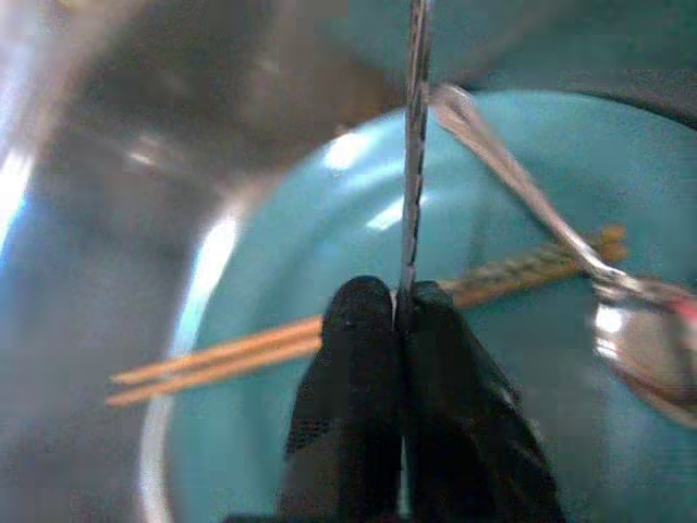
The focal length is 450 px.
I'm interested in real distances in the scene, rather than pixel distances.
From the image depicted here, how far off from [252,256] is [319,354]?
0.15 metres

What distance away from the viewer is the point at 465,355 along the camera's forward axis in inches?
2.78

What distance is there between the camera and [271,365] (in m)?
0.19

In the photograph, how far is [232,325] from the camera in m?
0.21

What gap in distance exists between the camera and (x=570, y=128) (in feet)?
0.51

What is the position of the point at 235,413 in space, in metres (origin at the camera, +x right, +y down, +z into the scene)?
(-0.050, 0.065, 0.188)

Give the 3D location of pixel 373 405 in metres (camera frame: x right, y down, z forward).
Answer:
(0.003, 0.021, 0.063)

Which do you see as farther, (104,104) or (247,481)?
(104,104)

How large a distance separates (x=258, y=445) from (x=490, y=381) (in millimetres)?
142

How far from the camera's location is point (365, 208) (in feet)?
0.67

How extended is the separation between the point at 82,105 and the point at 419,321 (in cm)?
26.8

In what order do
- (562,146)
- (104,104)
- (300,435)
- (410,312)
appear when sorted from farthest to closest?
1. (104,104)
2. (562,146)
3. (410,312)
4. (300,435)

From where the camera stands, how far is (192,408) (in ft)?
0.62

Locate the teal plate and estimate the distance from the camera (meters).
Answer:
(326, 217), 0.210 meters

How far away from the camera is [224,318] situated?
0.21 m

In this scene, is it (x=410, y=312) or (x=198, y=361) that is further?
(x=198, y=361)

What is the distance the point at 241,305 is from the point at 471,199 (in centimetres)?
11.5

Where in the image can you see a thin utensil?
(416, 162)

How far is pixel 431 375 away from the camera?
68 mm
